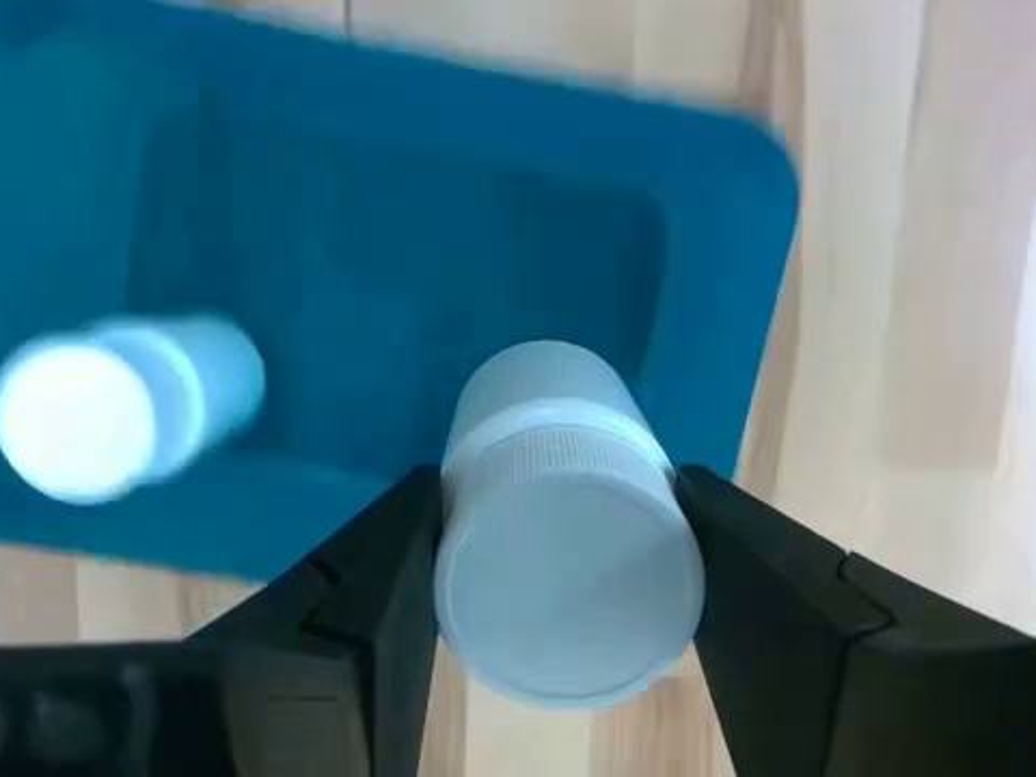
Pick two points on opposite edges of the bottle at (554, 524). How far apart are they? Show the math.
Real span: about 3.0 cm
Edges: (445, 524), (687, 524)
Span in pixels = 687 - 445 = 242 px
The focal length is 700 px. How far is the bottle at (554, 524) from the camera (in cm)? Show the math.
Distance = focal length * real span / span in pixels = 700 * 3.0 / 242 = 8.7 cm
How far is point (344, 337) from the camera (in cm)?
22.4
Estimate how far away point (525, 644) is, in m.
0.090
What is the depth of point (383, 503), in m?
0.090
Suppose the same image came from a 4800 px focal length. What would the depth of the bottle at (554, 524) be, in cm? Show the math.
Distance = focal length * real span / span in pixels = 4800 * 3.0 / 242 = 59.5 cm
